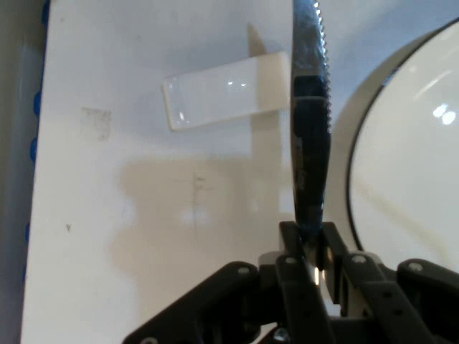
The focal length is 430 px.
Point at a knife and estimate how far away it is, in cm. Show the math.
Position in the image: (310, 97)
Edges: (290, 119), (329, 119)
Apparent size = 329 - 290 = 39 px
Physical size ≈ 1.4 cm
Distance = focal length * physical size / apparent size = 430 * 1.4 / 39 = 15.4 cm
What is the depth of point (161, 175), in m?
0.27
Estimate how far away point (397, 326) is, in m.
0.10
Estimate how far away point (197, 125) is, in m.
0.25
